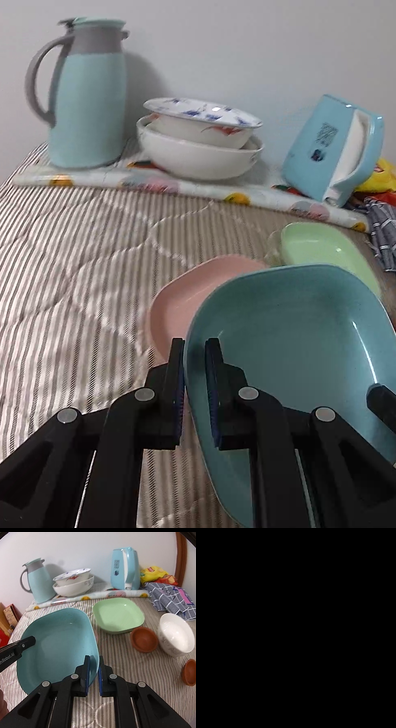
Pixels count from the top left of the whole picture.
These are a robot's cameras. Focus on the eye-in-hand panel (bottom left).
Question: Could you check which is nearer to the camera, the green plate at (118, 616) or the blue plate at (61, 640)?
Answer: the blue plate

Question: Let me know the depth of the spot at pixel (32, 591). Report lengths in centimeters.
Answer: 35.1 centimeters

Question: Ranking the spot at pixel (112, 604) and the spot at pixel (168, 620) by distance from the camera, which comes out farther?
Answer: the spot at pixel (112, 604)

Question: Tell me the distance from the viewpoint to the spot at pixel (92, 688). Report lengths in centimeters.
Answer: 16.3 centimeters

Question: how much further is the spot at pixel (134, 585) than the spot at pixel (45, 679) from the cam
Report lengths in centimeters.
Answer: 23.2 centimeters

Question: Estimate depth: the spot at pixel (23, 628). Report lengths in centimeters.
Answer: 30.7 centimeters

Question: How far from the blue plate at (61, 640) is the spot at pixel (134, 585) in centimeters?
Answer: 36.8 centimeters

